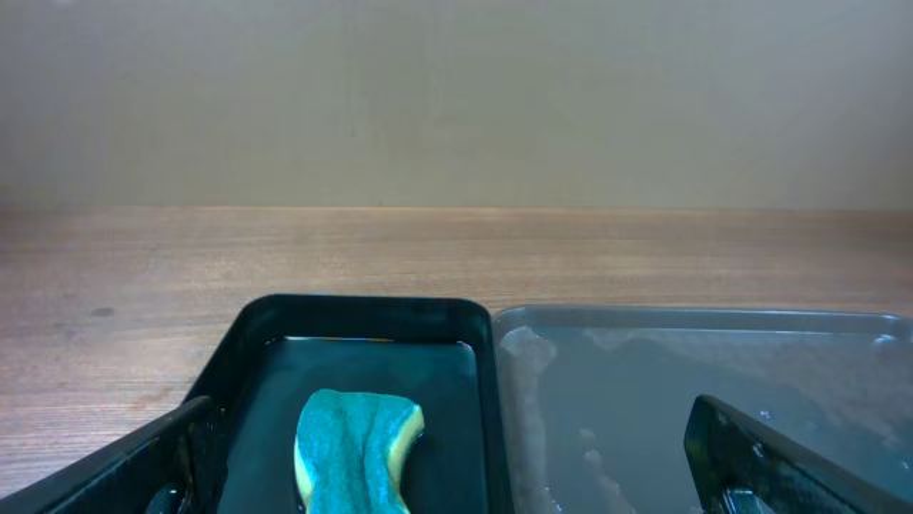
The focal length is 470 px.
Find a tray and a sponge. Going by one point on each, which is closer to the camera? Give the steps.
Tray: at (607, 370), depth ≈ 35.6 cm
Sponge: at (360, 427), depth ≈ 26.1 cm
Comparison: 26.1 < 35.6
Answer: sponge
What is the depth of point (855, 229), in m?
0.62
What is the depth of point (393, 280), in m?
0.46
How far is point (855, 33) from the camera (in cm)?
55.2
